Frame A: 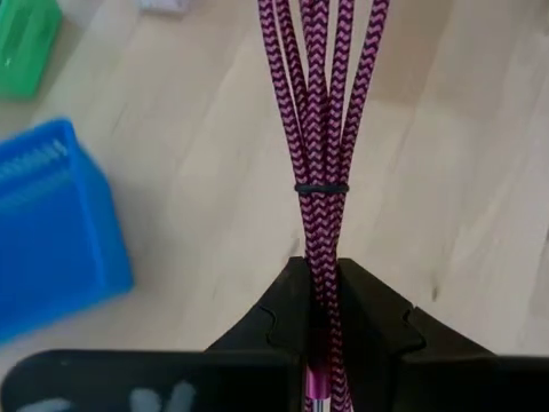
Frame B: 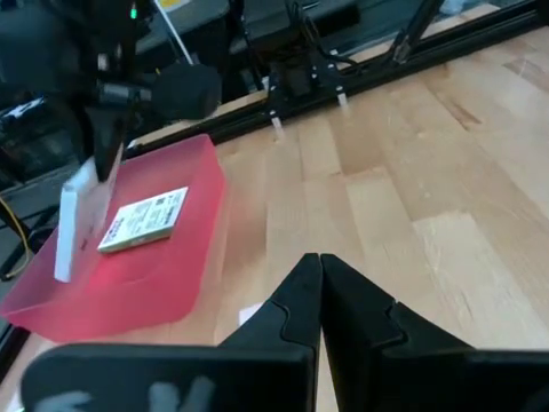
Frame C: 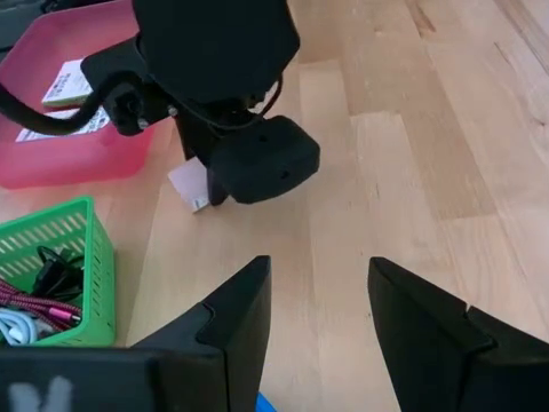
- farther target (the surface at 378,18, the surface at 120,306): The surface at 378,18.
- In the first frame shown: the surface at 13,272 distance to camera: 25 cm.
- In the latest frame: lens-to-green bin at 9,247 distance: 29 cm.
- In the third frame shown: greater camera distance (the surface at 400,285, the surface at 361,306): The surface at 361,306.
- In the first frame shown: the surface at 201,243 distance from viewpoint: 24 cm.
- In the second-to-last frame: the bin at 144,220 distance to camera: 48 cm.
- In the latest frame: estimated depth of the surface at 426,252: 27 cm.
